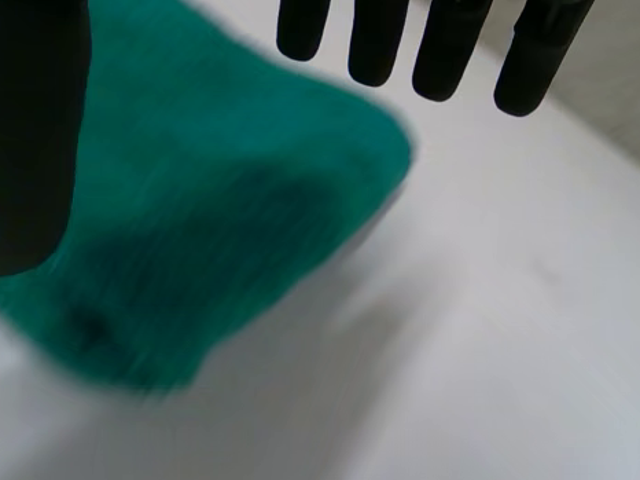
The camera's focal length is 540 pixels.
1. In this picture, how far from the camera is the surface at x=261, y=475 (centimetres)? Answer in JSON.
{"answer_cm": 18.4}
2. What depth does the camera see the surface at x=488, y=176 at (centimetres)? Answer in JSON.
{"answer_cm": 37.3}
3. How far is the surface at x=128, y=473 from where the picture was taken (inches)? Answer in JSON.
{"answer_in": 6.6}
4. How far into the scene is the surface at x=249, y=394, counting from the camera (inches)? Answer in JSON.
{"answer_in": 7.8}
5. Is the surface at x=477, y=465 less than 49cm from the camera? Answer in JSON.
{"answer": true}
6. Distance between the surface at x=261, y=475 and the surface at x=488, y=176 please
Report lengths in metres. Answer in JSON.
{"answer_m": 0.263}
